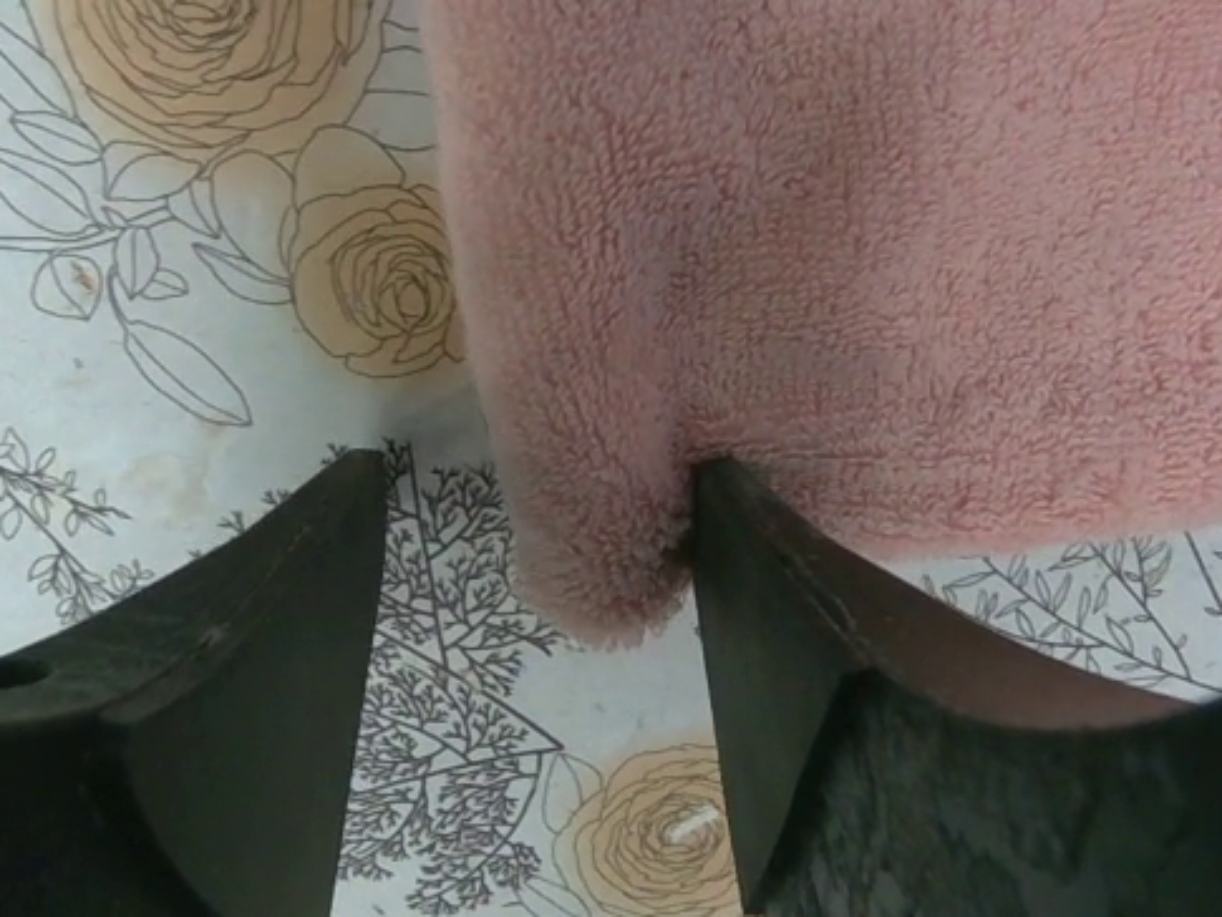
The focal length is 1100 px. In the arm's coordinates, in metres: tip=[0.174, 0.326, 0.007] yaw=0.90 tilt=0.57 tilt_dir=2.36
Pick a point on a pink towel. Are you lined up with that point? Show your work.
Pink towel: at (1026, 109)
Where the gripper would land: (532, 472)
Error right in the image ≈ 0.063 m
Error up in the image ≈ 0.049 m
Image right, in the arm's axes = (cos(yaw), sin(yaw)) = (cos(0.90), sin(0.90)) = (0.622, 0.783)
Image up, in the arm's axes = (-sin(yaw), cos(yaw)) = (-0.783, 0.622)
Move = error right · image right + error up · image up = 0.063 · (0.622, 0.783) + 0.049 · (-0.783, 0.622) = (0.001, 0.080) m
Goal = tip + move = (0.174, 0.326) + (0.001, 0.080) = (0.175, 0.406) m
Length of the move = √(0.001² + 0.080²) = 0.080 m
Lined up (within 0.02 m)? 0.080 ≥ 0.02, so no
